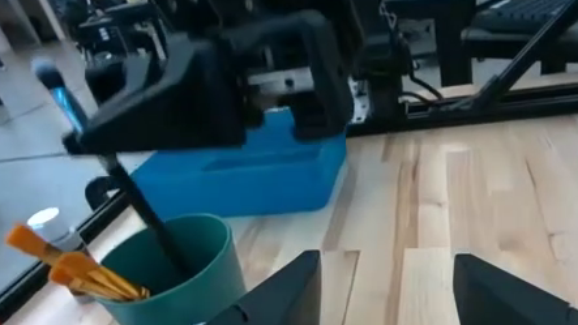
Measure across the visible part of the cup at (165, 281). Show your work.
Physical span ≈ 7.8 cm
Edges: (116, 319), (230, 232)
Apparent span = √((230 − 116)² + (319 − 232)²) = 143 px
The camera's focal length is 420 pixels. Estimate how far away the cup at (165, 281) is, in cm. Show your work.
Depth = focal length × physical span / apparent span = 420 × 7.8 / 143 = 22.9 cm
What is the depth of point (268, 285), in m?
0.08
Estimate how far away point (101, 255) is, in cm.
50.4
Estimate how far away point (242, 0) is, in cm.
24.0
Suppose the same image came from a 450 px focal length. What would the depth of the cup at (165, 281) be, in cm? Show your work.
Depth = focal length × physical span / apparent span = 450 × 7.8 / 143 = 24.5 cm
